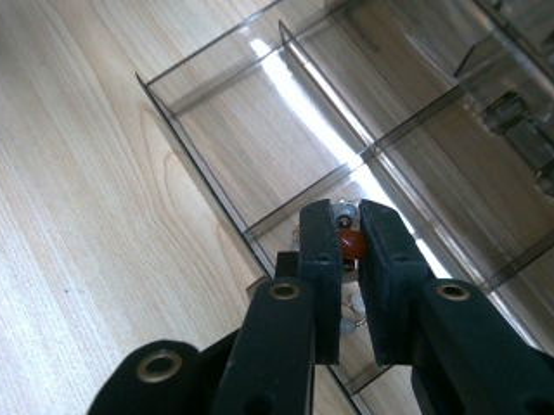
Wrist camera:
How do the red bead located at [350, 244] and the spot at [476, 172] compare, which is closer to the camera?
The red bead located at [350, 244]
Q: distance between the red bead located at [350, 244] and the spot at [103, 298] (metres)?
0.123 meters
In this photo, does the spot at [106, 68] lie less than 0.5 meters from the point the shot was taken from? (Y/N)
Y
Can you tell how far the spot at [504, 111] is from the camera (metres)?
0.108 meters
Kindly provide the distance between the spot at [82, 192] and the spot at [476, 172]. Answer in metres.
0.180 meters
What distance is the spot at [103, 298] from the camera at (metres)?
0.169 meters
